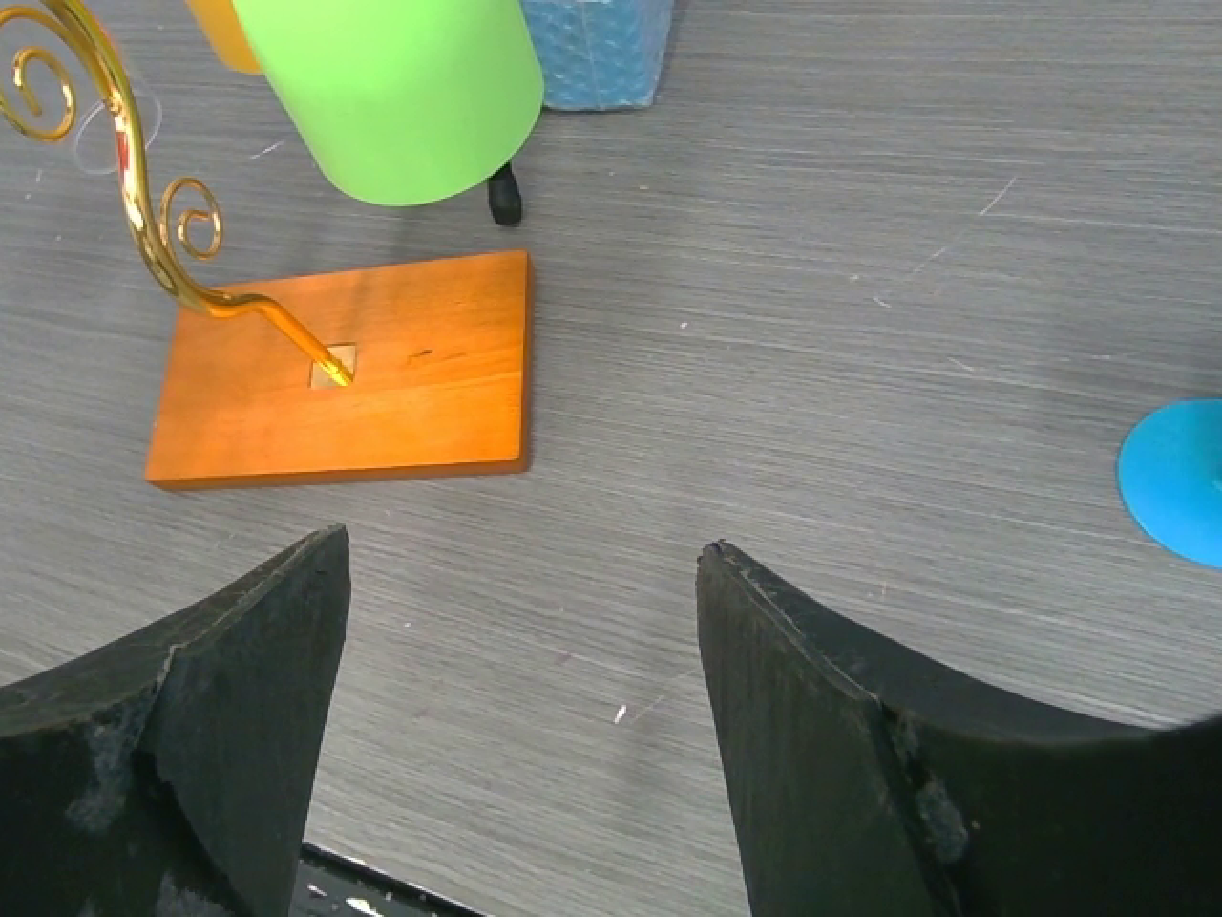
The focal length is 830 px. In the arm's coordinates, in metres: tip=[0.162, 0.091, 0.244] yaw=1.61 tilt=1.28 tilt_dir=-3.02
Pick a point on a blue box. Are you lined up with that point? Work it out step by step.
Blue box: at (585, 81)
Where the gripper would land, going straight down: (663, 696)
Gap right in the picture ≈ -0.022 m
Gap up in the picture ≈ 0.336 m
Picture right, in the arm's axes = (cos(yaw), sin(yaw)) = (cos(1.61), sin(1.61)) = (-0.039, 0.999)
Picture up, in the arm's axes = (-sin(yaw), cos(yaw)) = (-0.999, -0.039)
Move = gap right × picture right + gap up × picture up = -0.022 × (-0.039, 0.999) + 0.336 × (-0.999, -0.039) = (-0.335, -0.035) m
Goal = tip + move = (0.162, 0.091) + (-0.335, -0.035) = (-0.173, 0.056) m
Length of the move = √((-0.335)² + (-0.035)²) = 0.337 m
Lined up (within 0.02 m)? 0.337 ≥ 0.02, so no
